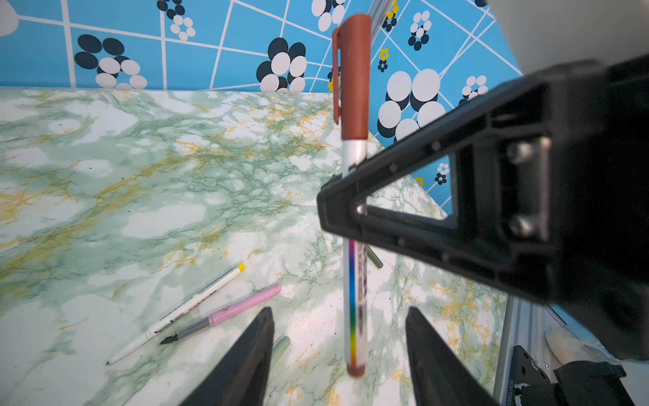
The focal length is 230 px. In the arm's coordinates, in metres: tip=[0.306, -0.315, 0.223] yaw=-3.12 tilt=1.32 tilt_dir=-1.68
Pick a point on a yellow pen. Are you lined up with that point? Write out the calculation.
Yellow pen: at (196, 299)
Going straight down, the gripper lands at: (239, 394)
Gap right in the picture ≈ -0.067 m
Gap up in the picture ≈ 0.068 m
Picture right, in the arm's axes = (cos(yaw), sin(yaw)) = (cos(-3.12), sin(-3.12)) = (-1.000, -0.022)
Picture up, in the arm's axes = (-sin(yaw), cos(yaw)) = (0.022, -1.000)
Move = gap right * picture right + gap up * picture up = -0.067 * (-1.000, -0.022) + 0.068 * (0.022, -1.000) = (0.068, -0.067) m
Goal = tip + move = (0.306, -0.315) + (0.068, -0.067) = (0.374, -0.382) m
Distance to move = sqrt(0.068^2 + (-0.067)^2) = 0.095 m
Lined up (within 0.02 m)? 0.095 >= 0.02, so no
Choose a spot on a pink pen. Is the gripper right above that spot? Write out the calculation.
Pink pen: at (239, 306)
Going straight down, the gripper lands at: (239, 394)
Gap right in the picture ≈ -0.023 m
Gap up in the picture ≈ 0.070 m
Picture right, in the arm's axes = (cos(yaw), sin(yaw)) = (cos(-3.12), sin(-3.12)) = (-1.000, -0.022)
Picture up, in the arm's axes = (-sin(yaw), cos(yaw)) = (0.022, -1.000)
Move = gap right * picture right + gap up * picture up = -0.023 * (-1.000, -0.022) + 0.070 * (0.022, -1.000) = (0.025, -0.069) m
Goal = tip + move = (0.306, -0.315) + (0.025, -0.069) = (0.331, -0.384) m
Distance to move = sqrt(0.025^2 + (-0.069)^2) = 0.073 m
Lined up (within 0.02 m)? 0.073 >= 0.02, so no
